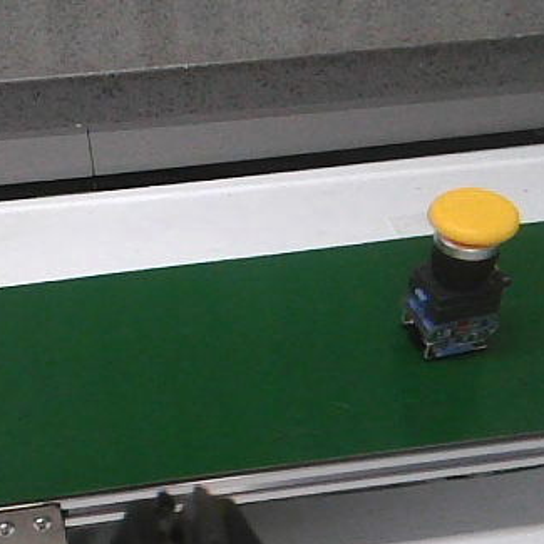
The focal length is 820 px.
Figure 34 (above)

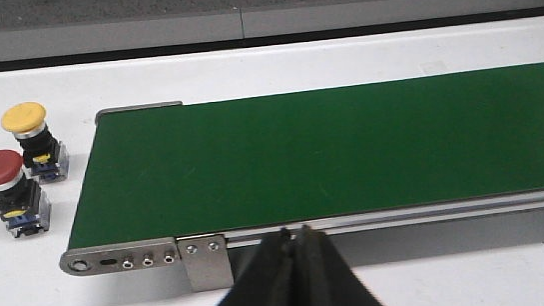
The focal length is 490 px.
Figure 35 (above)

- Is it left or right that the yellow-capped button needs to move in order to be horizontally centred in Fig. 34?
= left
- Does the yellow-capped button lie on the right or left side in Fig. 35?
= left
